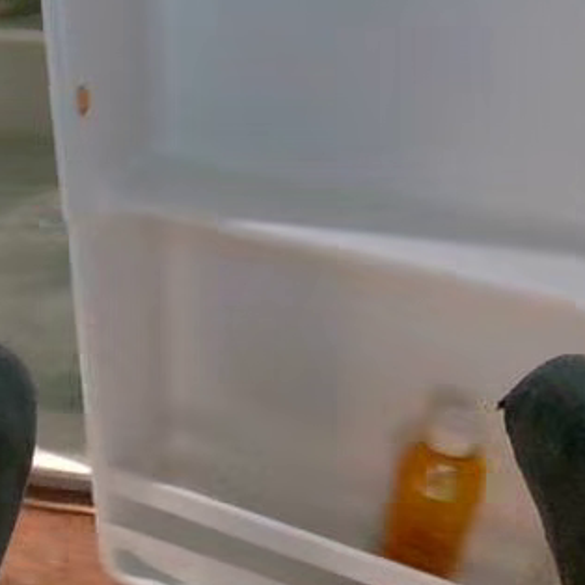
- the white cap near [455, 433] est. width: 31 mm.
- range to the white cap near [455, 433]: 451 mm.
